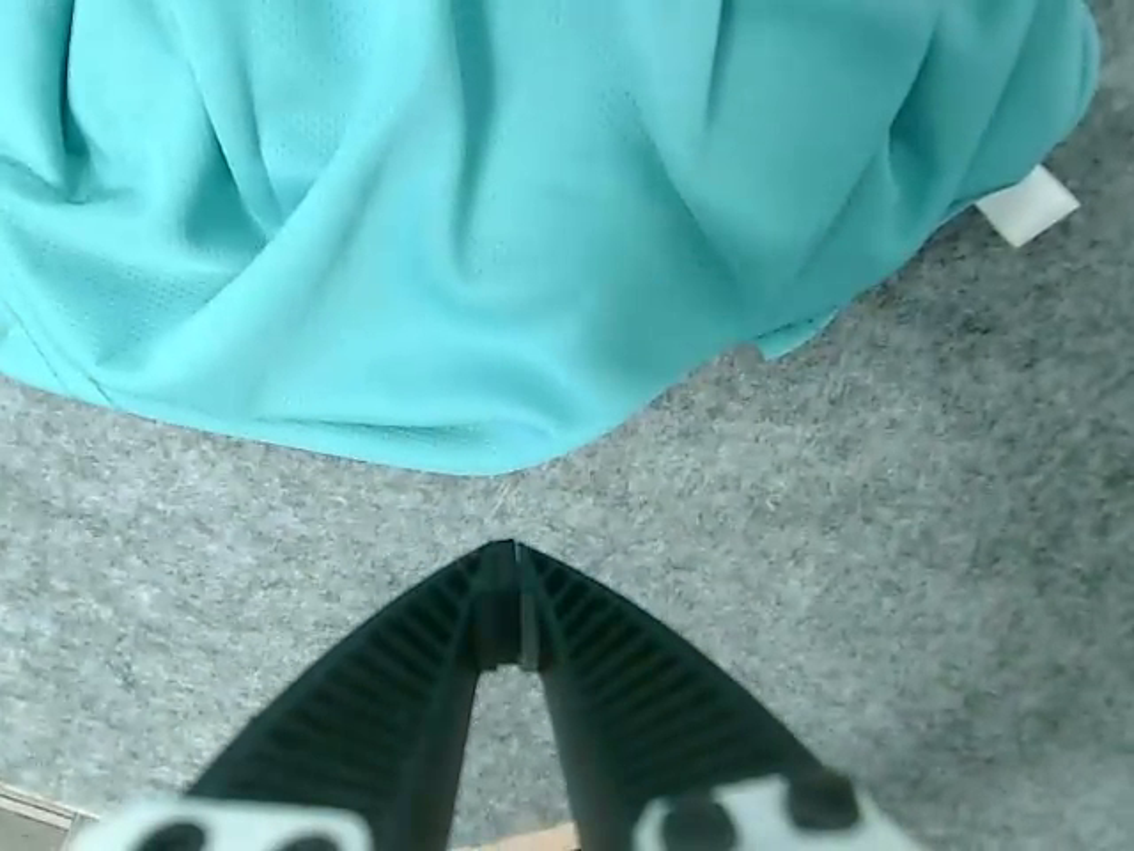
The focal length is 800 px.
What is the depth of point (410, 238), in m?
0.143
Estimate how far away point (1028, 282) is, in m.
0.174
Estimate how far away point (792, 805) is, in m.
0.073
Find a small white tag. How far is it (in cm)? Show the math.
Location: (1028, 202)
Edge pixels: (1014, 185), (1044, 230)
Apparent span = sqrt((1044 - 1014)^2 + (230 - 185)^2) = 54 px
True span: about 1.1 cm
Distance from the camera = focal length * true span / apparent span = 800 * 1.1 / 54 = 16.3 cm
